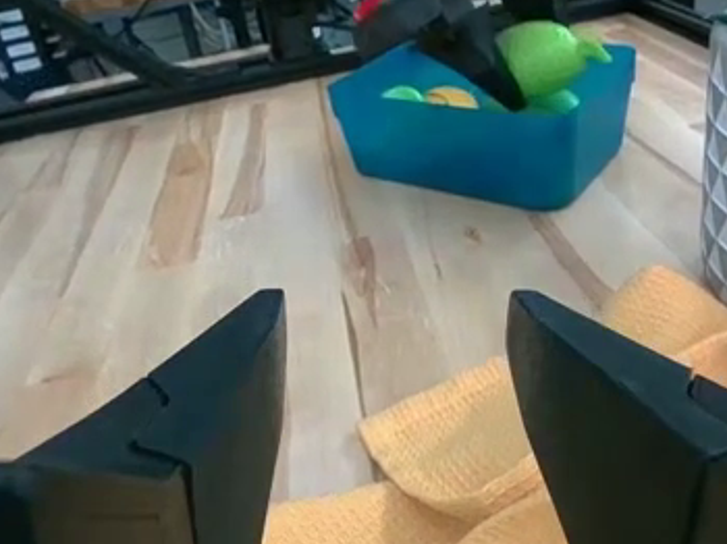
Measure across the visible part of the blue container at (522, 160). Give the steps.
Physical size ≈ 19.0 cm
Edges: (341, 128), (624, 128)
Size in the image = 624 - 341 = 283 px
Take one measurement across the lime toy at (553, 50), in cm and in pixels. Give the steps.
Physical size ≈ 4.3 cm
Edges: (539, 22), (570, 83)
Size in the image = √((570 - 539)² + (83 - 22)²) = 68 px
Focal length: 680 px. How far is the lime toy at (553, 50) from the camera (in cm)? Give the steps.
Depth = focal length × physical size / size in the image = 680 × 4.3 / 68 = 43.0 cm
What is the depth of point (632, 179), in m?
0.433
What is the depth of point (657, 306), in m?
0.261
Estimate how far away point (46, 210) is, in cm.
55.4
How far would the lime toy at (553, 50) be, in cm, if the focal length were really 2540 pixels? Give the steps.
Depth = focal length × physical size / size in the image = 2540 × 4.3 / 68 = 160.6 cm
